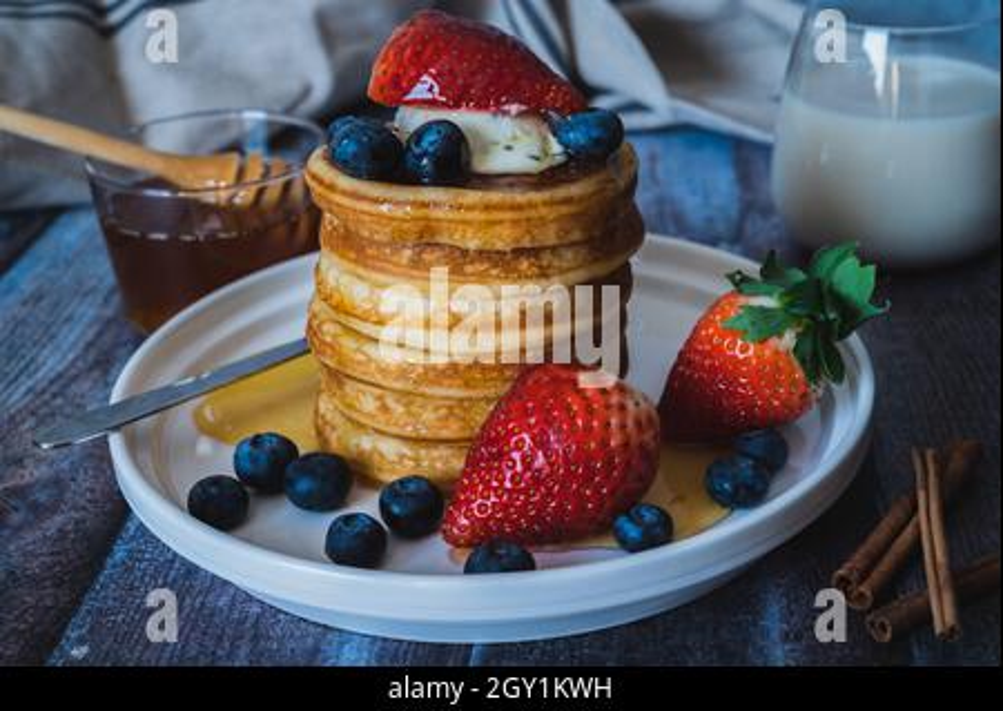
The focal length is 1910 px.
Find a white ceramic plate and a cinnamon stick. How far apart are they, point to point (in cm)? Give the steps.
White ceramic plate: pixel (424, 565), depth ~ 48.6 cm
Cinnamon stick: pixel (941, 551), depth ~ 49.0 cm
Gap in the image plane ~ 13.3 cm
Depth gap = 49.0 - 48.6 = 0.4 cm
Total distance = sqrt(gap in the image plane**2 + depth gap**2) = sqrt(13.3**2 + 0.4**2) = 13.3 cm
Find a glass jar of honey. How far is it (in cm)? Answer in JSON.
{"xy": [210, 217], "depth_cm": 64.1}
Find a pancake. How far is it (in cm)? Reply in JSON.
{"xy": [480, 208], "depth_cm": 48.8}
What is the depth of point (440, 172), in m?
0.488
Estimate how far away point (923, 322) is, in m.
0.643
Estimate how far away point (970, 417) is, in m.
0.575
